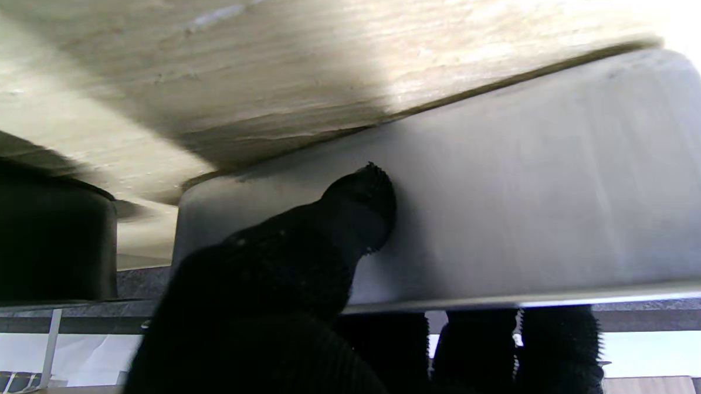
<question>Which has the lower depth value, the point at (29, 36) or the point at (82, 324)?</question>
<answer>In the comparison between the point at (29, 36) and the point at (82, 324), the closer to the camera is the point at (29, 36).</answer>
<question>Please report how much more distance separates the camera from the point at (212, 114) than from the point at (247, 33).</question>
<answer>The camera's distance to the point at (212, 114) is greater than its distance to the point at (247, 33) by 0.031 meters.</answer>
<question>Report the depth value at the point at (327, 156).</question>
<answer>From where the picture was taken, the point at (327, 156) is about 0.123 meters away.</answer>
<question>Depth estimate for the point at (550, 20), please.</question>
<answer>The point at (550, 20) sits 0.076 meters from the camera.</answer>
